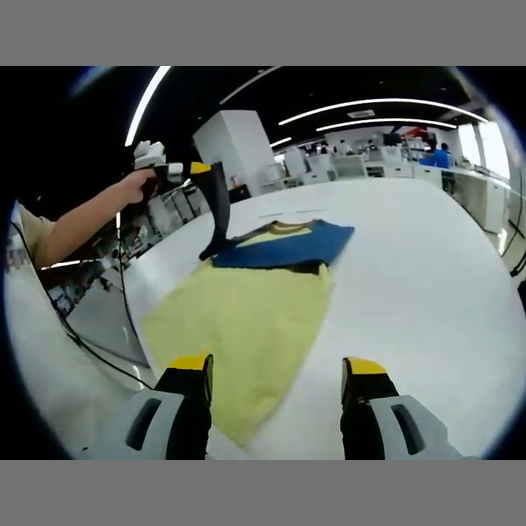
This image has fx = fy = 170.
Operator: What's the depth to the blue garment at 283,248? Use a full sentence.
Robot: The blue garment at 283,248 lies at roughly 33.1 centimetres from the camera.
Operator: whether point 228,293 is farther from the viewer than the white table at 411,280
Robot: yes
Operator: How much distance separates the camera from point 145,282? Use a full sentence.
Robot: From where the picture was taken, point 145,282 is about 54.6 centimetres away.
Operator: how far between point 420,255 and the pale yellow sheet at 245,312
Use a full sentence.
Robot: A straight line from point 420,255 to the pale yellow sheet at 245,312 would be 26.5 centimetres long.
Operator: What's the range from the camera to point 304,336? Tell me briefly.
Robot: The camera sees point 304,336 at a depth of 16.3 centimetres.
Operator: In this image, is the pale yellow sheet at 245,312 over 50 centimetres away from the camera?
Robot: no
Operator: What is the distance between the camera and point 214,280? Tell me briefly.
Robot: From the lens, point 214,280 is about 33.1 centimetres away.
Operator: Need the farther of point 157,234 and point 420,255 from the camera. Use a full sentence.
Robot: Of point 157,234 and point 420,255, the more remote from the camera is point 157,234.
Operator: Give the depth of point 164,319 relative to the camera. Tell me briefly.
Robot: Point 164,319 lies at roughly 27.9 centimetres from the camera.
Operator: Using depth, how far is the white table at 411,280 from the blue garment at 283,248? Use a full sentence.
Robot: From the white table at 411,280 to the blue garment at 283,248 it is 23.1 centimetres.
